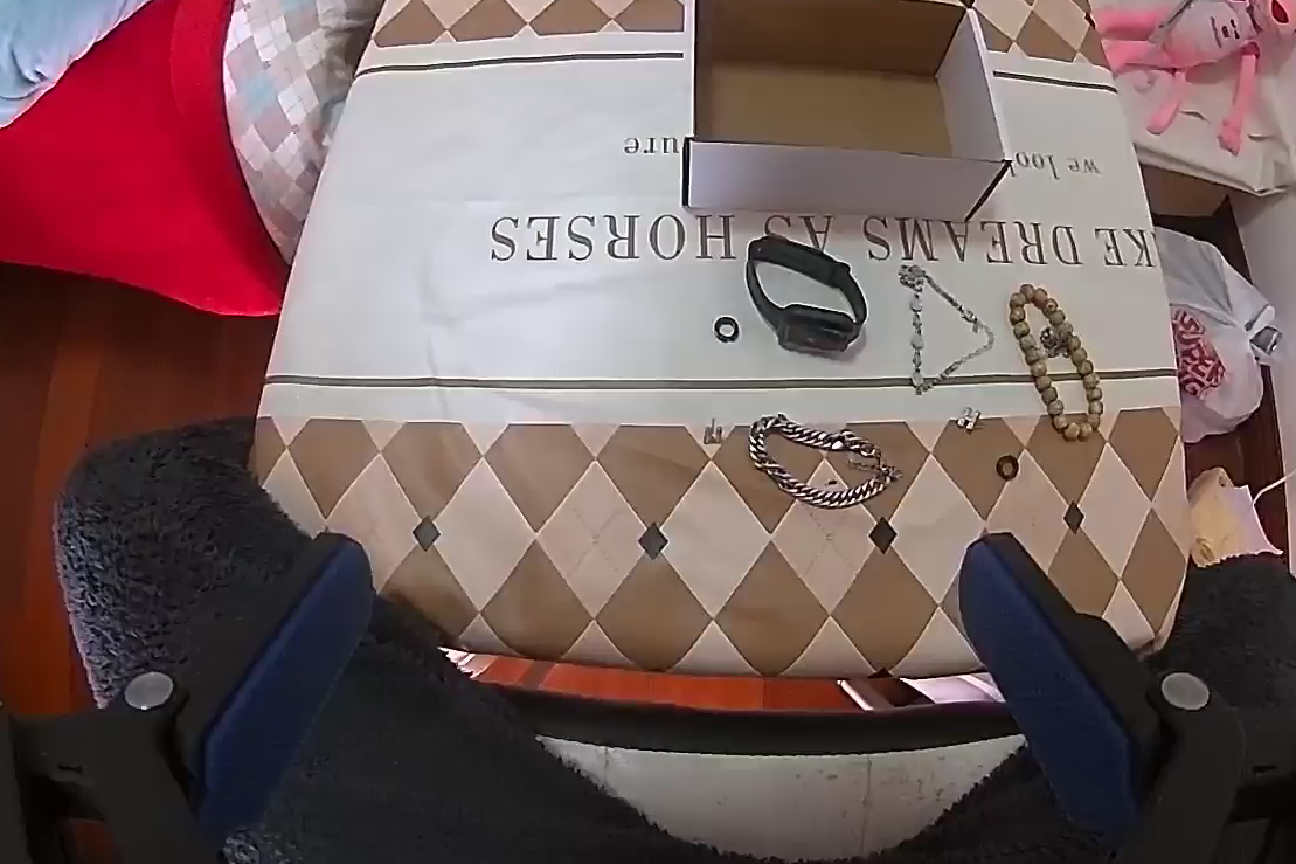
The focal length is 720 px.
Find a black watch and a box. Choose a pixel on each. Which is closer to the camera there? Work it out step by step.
Black watch: pixel (808, 329), depth ≈ 36.8 cm
Box: pixel (833, 102), depth ≈ 44.3 cm
Depths: 36.8 < 44.3
Closer: black watch
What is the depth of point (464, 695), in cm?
30.2
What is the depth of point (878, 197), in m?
0.394
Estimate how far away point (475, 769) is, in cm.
27.4
